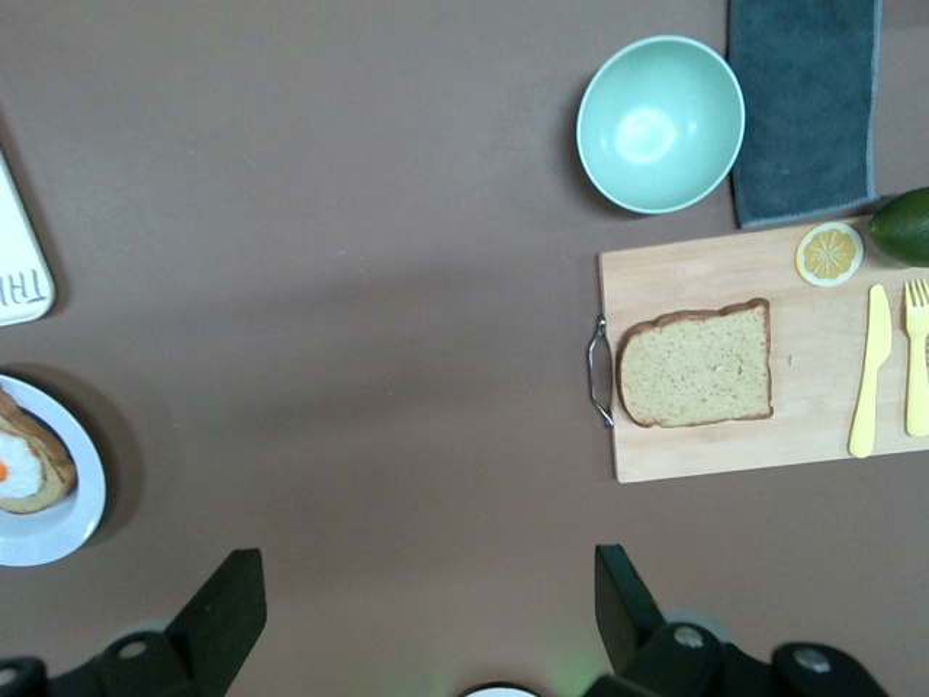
Please provide the x, y, z coordinates, in centimetres, of the slice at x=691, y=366 in a frame centered at the closed fingertips of the gripper and aligned with the camera (x right, y down, z forward).

(22.4, -4.5, 36.9)

